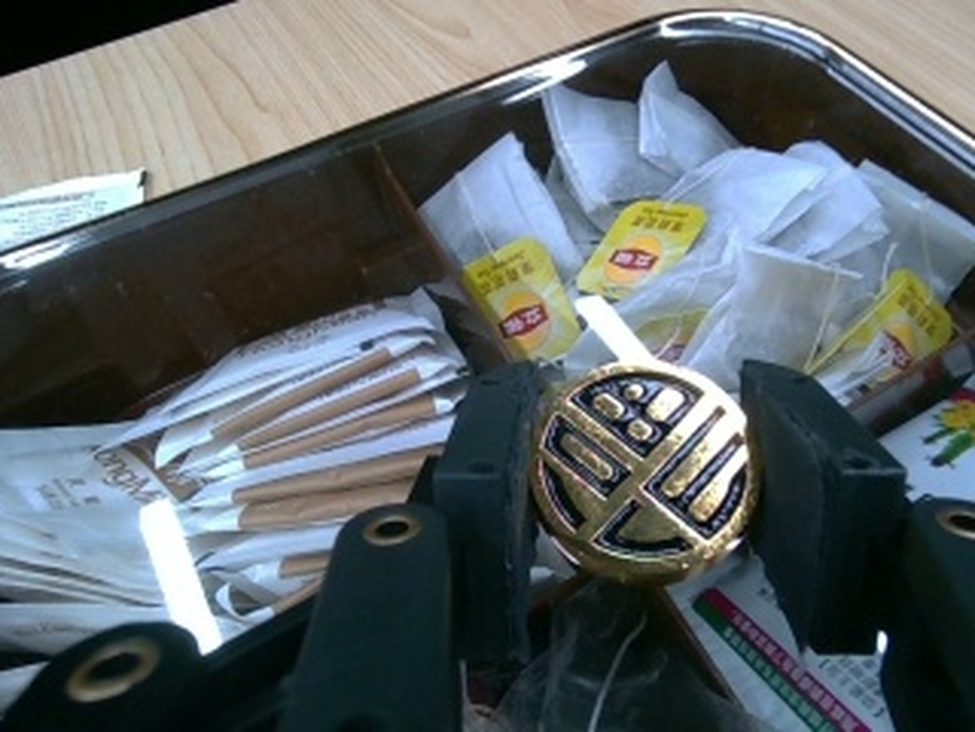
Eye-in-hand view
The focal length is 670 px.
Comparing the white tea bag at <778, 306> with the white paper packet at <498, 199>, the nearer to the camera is the white tea bag.
